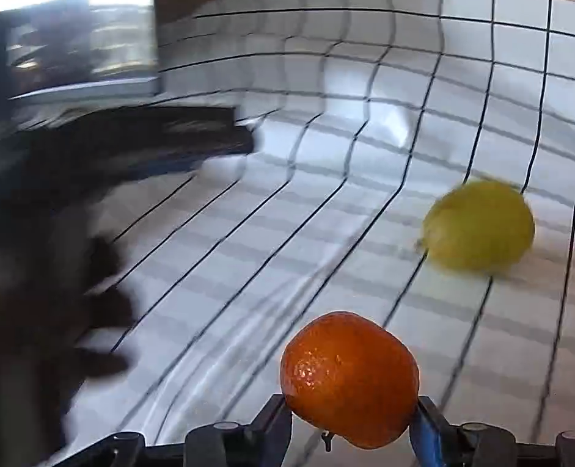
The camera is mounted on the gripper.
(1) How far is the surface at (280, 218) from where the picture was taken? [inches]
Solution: 13.9 in, roughly.
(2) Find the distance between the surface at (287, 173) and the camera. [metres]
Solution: About 0.402 m.
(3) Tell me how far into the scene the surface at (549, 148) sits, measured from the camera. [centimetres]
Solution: It's roughly 31.8 cm from the lens.
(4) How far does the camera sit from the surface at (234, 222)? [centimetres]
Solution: 35.9 cm or so.
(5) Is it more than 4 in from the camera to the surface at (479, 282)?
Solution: yes
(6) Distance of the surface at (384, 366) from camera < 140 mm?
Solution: yes
